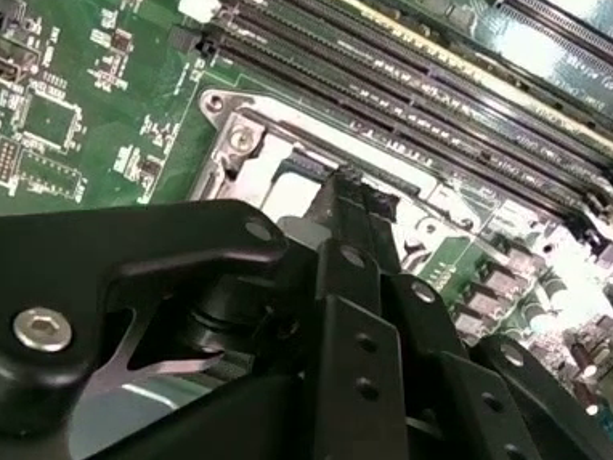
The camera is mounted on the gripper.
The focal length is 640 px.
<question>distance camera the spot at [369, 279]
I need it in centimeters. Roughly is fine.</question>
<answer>About 12 centimeters.</answer>
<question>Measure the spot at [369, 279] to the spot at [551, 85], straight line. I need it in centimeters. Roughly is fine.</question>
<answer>Estimated: 12 centimeters.</answer>
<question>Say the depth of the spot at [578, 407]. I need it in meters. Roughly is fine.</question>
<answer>Close to 0.11 meters.</answer>
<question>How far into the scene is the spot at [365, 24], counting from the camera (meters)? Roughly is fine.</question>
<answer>It's about 0.19 meters away.</answer>
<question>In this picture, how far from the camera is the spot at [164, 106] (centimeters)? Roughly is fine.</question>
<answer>20 centimeters or so.</answer>
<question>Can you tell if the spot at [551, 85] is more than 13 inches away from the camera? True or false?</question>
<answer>False</answer>
